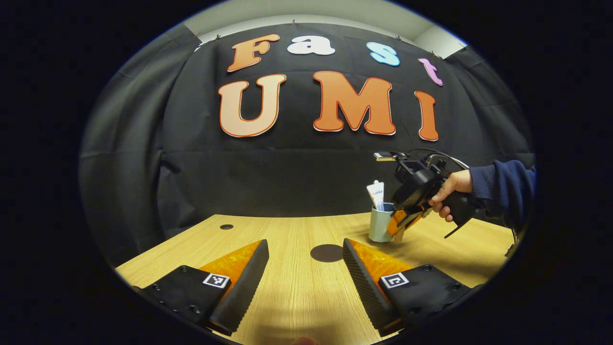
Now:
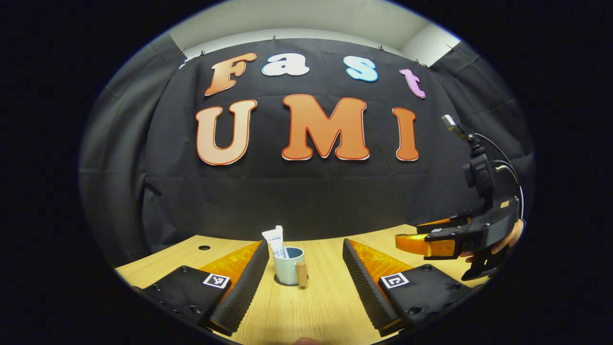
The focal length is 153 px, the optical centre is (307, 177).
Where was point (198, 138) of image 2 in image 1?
[221, 112]
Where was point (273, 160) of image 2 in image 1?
[304, 131]
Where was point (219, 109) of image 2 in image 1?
[245, 83]
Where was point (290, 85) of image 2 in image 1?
[318, 63]
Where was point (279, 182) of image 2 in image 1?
[310, 154]
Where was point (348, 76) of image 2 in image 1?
[373, 59]
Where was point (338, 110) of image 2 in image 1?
[366, 88]
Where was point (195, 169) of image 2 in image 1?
[217, 143]
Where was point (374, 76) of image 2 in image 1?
[396, 62]
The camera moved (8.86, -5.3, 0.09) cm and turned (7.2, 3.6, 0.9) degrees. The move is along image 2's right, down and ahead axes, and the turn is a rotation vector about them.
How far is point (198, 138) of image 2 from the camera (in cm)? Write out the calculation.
Match in image 1: (221, 112)
Lens distortion: too large to triangulate
Depth ≈ 58.5 cm
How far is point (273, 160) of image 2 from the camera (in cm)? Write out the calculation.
Match in image 1: (304, 131)
Lens distortion: too large to triangulate
Depth ≈ 62.3 cm
